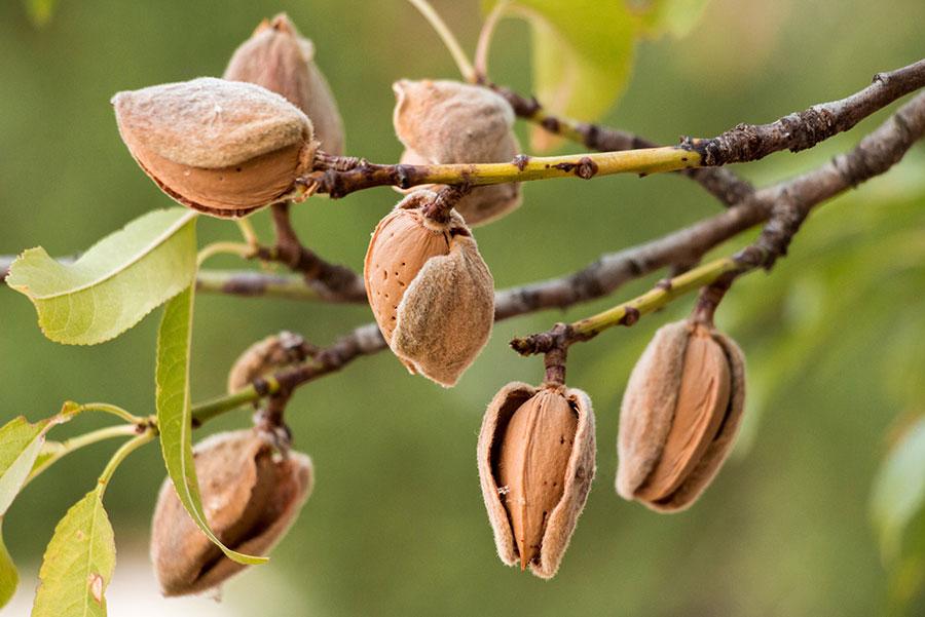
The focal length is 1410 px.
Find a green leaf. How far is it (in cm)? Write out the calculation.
Position in the image: (181, 413)
Endpoints: (169, 302), (228, 556)
Span in the image = sqrt((228 - 169)^2 + (556 - 302)^2) = 261 px
True span: about 6.0 cm
Distance = focal length * true span / span in the image = 1410 * 6.0 / 261 = 32.4 cm
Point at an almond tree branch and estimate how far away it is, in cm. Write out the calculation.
Position in the image: (627, 162)
Endpoints: (298, 193), (920, 85)
Span in the image = sqrt((920 - 298)^2 + (193 - 85)^2) = 631 px
True span: about 11.8 cm
Distance = focal length * true span / span in the image = 1410 * 11.8 / 631 = 26.4 cm
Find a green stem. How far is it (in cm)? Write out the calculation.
Position in the image: (500, 170)
Endpoints: (299, 183), (700, 158)
Span in the image = sqrt((700 - 299)^2 + (183 - 158)^2) = 402 px
True span: about 7.5 cm
Distance = focal length * true span / span in the image = 1410 * 7.5 / 402 = 26.3 cm
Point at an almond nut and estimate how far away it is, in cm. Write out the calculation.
Position in the image: (217, 143)
Endpoints: (116, 120), (311, 163)
Span in the image = sqrt((311 - 116)^2 + (163 - 120)^2) = 200 px
True span: about 3.9 cm
Distance = focal length * true span / span in the image = 1410 * 3.9 / 200 = 27.5 cm
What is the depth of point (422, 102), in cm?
32.7
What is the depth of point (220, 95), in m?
0.28
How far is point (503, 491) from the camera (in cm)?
28.4
